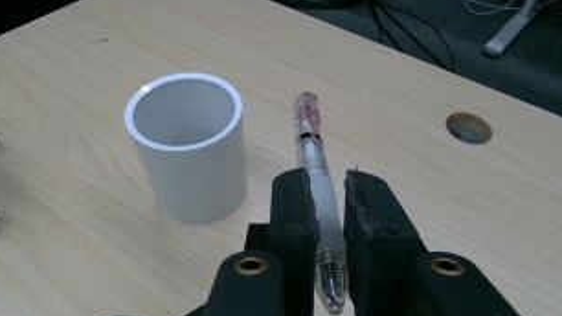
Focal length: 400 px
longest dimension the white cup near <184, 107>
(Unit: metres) 0.122 m.
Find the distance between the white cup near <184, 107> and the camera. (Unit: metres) 0.341 m.
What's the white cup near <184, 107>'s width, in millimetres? 75 mm.
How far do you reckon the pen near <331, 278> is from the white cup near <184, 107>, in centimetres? 28.2 cm.
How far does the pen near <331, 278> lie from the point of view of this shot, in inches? 3.6 in.
